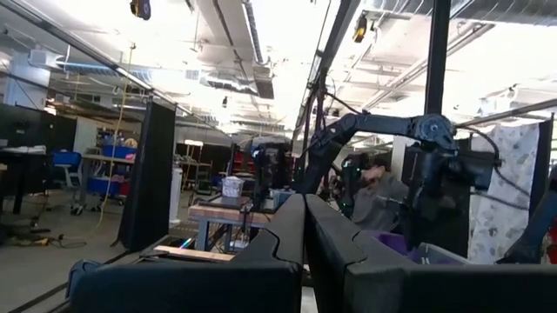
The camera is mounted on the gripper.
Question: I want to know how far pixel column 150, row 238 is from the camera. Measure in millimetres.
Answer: 3420 mm

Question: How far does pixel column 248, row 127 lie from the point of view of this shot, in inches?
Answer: 223.2 in

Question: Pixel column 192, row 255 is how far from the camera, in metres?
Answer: 0.866 m

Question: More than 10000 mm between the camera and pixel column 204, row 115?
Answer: no

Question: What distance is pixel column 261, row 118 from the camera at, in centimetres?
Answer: 563.2 cm

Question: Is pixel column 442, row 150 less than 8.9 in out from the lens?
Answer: no

